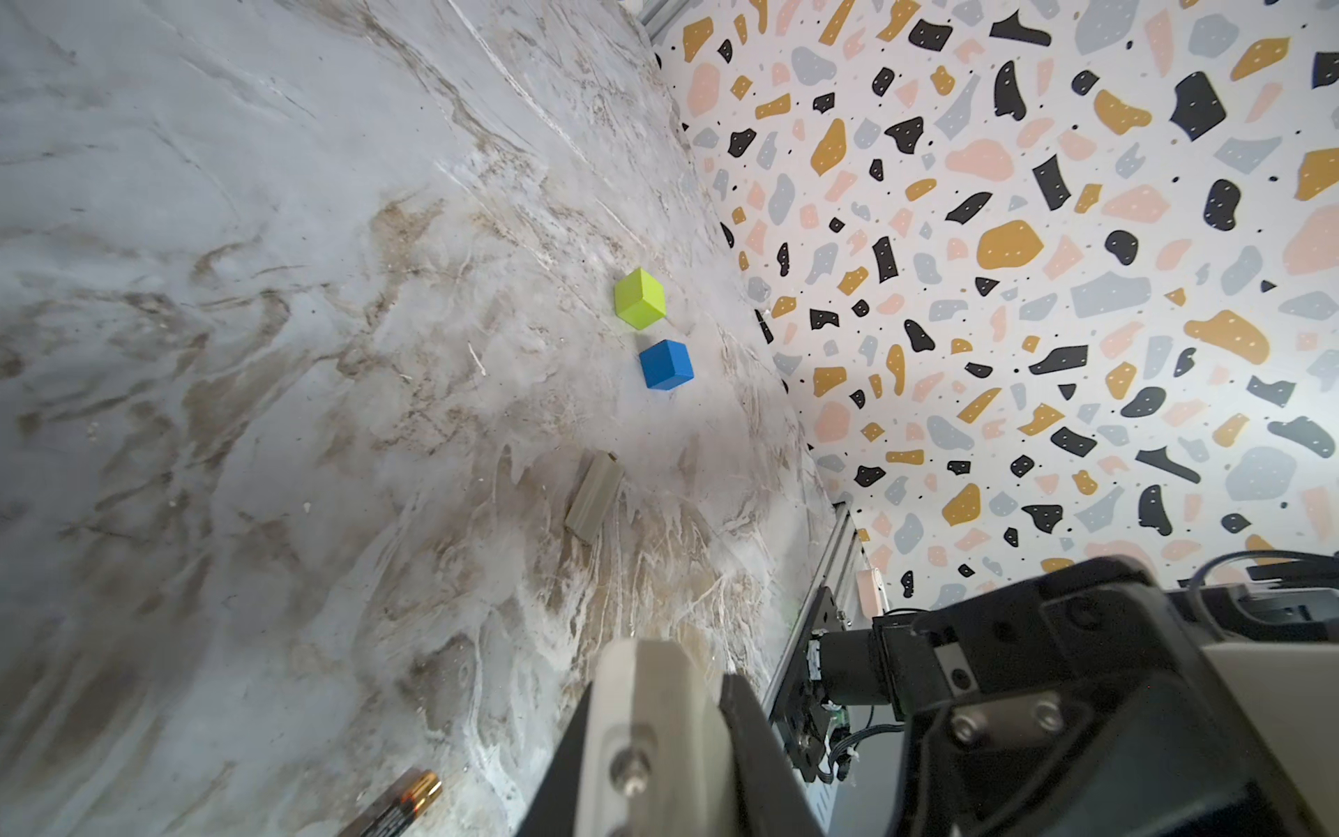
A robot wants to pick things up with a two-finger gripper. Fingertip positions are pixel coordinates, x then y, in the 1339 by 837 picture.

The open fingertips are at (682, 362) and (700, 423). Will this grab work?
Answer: No

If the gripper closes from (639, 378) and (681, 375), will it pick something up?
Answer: Yes

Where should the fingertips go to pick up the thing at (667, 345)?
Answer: [[641, 336], [674, 405]]

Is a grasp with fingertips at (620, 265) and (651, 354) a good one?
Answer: No

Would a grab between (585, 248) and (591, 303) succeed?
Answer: No

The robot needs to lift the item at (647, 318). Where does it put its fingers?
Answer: [[613, 269], [651, 338]]

